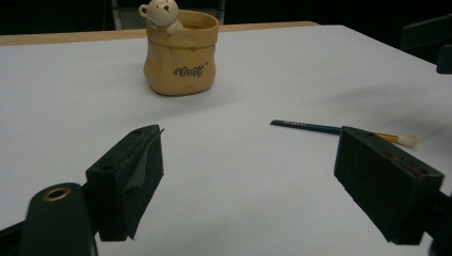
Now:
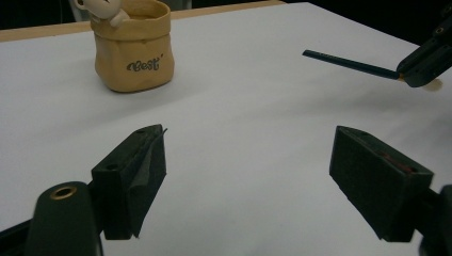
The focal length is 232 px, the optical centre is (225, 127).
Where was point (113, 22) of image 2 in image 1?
[169, 30]
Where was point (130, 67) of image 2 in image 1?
[177, 72]
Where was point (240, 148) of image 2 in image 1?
[276, 158]
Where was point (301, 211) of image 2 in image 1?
[337, 227]
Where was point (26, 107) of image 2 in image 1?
[80, 100]
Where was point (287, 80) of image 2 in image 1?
[322, 98]
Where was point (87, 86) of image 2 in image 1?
[134, 87]
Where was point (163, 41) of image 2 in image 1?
[210, 50]
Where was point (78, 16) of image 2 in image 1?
[119, 25]
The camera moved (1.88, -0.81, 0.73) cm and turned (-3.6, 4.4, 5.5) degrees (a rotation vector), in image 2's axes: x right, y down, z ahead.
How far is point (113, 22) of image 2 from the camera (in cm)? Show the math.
Same point in image 1: (169, 30)
Lens distortion: small
Corrected for the turn = (169, 30) rotated by (3.6, -4.4, -5.5) degrees = (138, 17)
Shift in x = 138 - 113 = 25 px
Pixels from centre = 138 - 225 = -87 px
Depth = (focal length · move right - pixels from centre · move ahead) / shift = (232 · 1.88 - (-87) · 0.73) / 25 = (436.16 - (-63.51)) / 25 = 499.67 / 25 = 20.0 cm
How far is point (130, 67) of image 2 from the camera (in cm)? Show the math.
Same point in image 1: (177, 72)
Lens distortion: small
Corrected for the turn = (177, 72) rotated by (3.6, -4.4, -5.5) degrees = (151, 61)
Shift in x = 151 - 130 = 21 px
Pixels from centre = 151 - 225 = -74 px
Depth = (focal length · move right - pixels from centre · move ahead) / shift = (232 · 1.88 - (-74) · 0.73) / 21 = (436.16 - (-54.02)) / 21 = 490.18 / 21 = 23.3 cm
